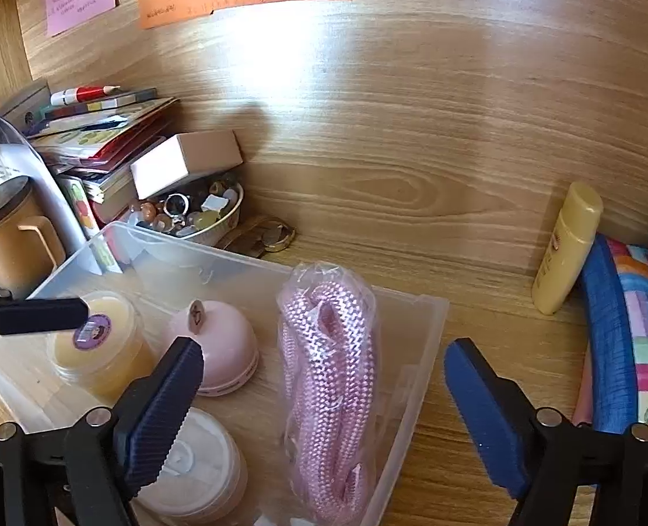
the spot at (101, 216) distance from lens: 28.0 centimetres
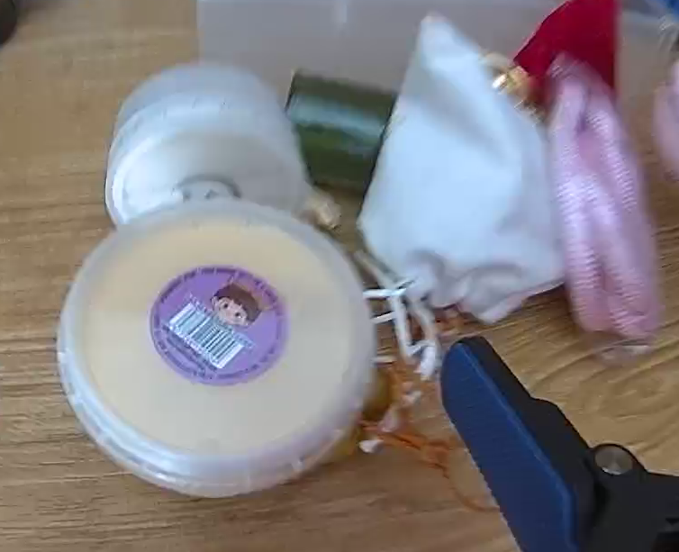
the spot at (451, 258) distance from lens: 16.5 centimetres
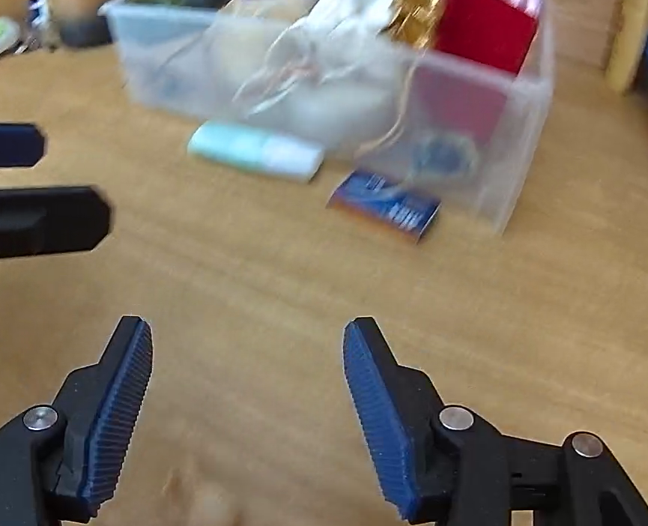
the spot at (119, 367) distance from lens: 8.9 centimetres
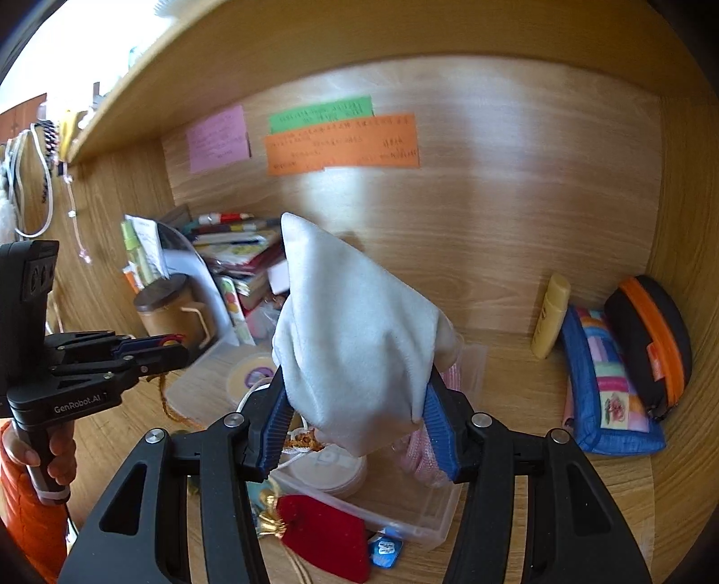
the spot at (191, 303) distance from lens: 32.0 centimetres
